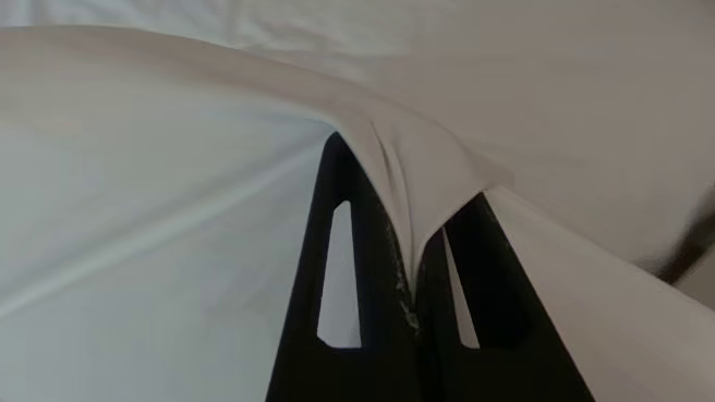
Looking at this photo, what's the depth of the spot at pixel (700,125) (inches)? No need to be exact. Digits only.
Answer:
28
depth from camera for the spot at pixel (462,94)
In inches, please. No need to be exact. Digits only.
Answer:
30
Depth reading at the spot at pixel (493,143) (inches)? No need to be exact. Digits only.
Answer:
28
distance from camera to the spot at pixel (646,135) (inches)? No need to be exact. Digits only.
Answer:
28
